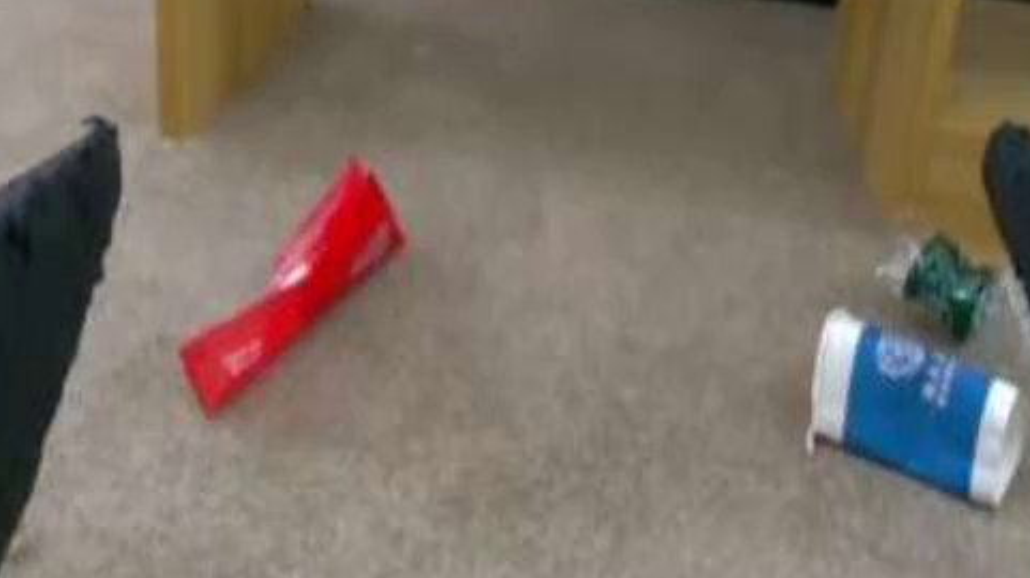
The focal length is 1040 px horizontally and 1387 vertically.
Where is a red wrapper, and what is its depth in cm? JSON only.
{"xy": [292, 287], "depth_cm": 70.6}
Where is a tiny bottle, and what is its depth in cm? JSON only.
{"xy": [945, 281], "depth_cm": 75.3}
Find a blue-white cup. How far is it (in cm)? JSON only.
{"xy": [919, 409], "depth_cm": 63.7}
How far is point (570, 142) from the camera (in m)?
1.025
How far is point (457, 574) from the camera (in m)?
0.565
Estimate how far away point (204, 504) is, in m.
0.595
